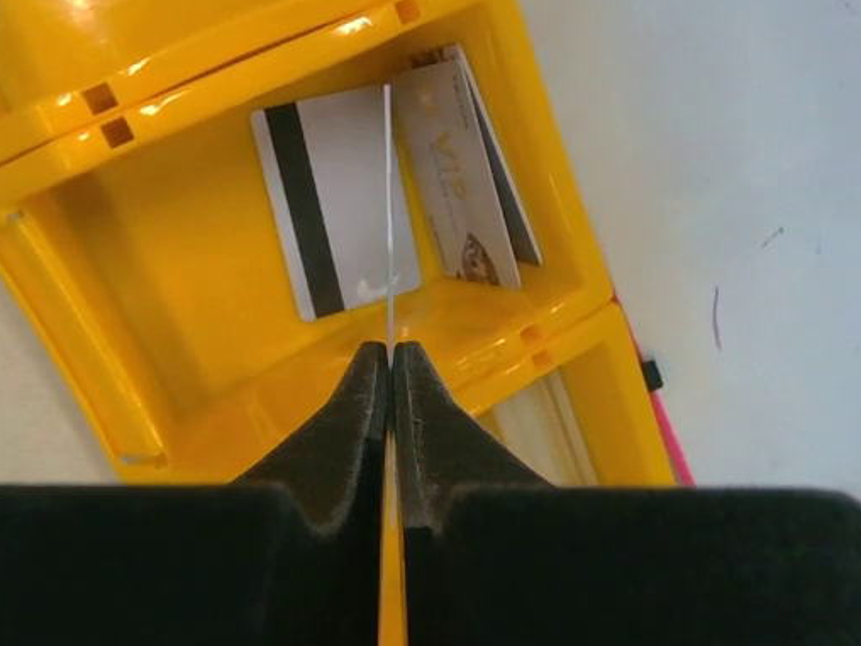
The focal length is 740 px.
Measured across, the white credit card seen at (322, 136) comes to 5.2 cm.
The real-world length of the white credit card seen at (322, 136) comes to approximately 8.5 cm.
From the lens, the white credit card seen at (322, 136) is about 28.6 cm away.
